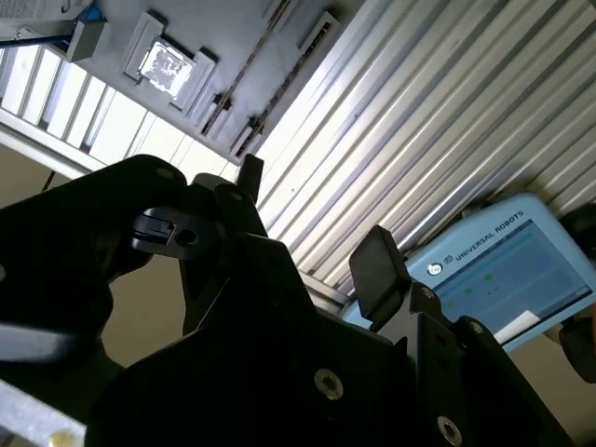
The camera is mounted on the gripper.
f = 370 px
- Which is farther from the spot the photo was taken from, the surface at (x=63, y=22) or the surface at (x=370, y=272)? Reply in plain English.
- The surface at (x=63, y=22), I'd say.
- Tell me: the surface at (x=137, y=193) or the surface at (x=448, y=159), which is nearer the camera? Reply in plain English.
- The surface at (x=137, y=193), it seems.
